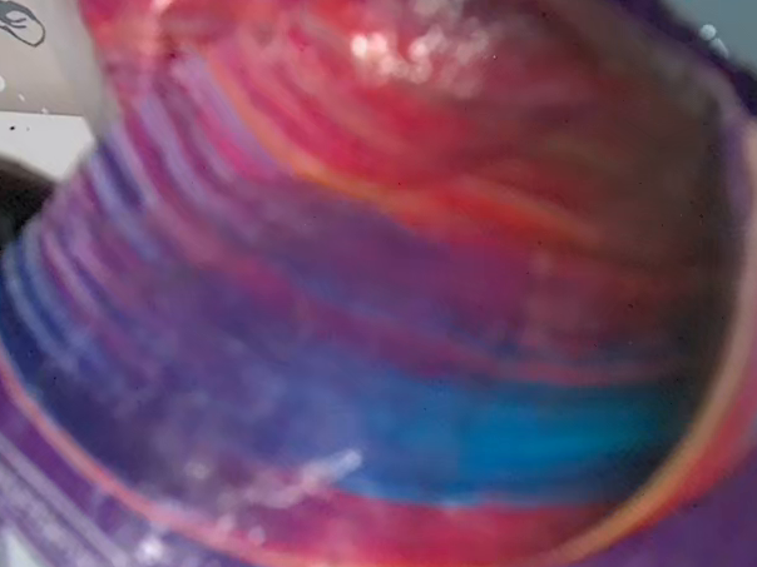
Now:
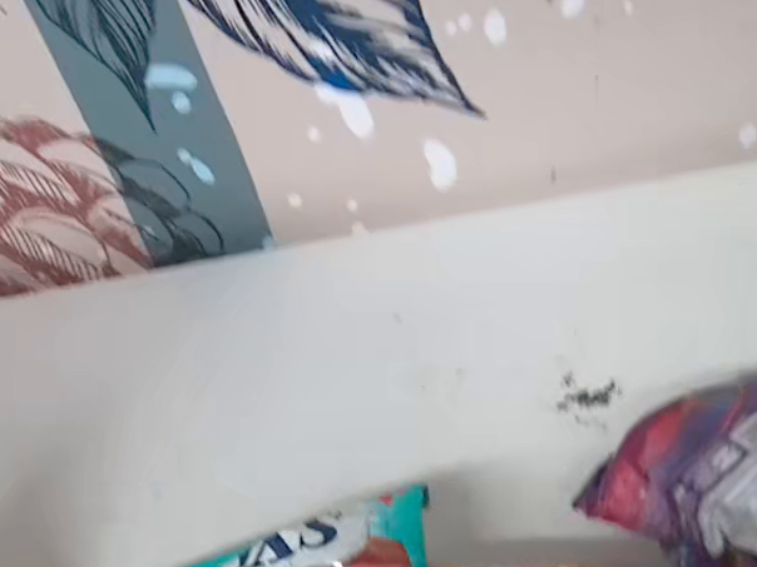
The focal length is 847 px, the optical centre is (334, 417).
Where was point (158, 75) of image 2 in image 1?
out of view
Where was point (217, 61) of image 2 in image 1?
out of view
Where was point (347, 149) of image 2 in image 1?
out of view
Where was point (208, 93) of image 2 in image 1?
out of view
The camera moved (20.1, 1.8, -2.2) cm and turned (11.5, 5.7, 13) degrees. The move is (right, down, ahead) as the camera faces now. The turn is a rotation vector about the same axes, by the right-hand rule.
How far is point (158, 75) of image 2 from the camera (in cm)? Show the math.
Match in image 1: out of view, so can't triangulate
Estimated depth ~ 47.6 cm
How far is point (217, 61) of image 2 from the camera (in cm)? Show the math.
Match in image 1: out of view, so can't triangulate
Estimated depth ~ 46.7 cm
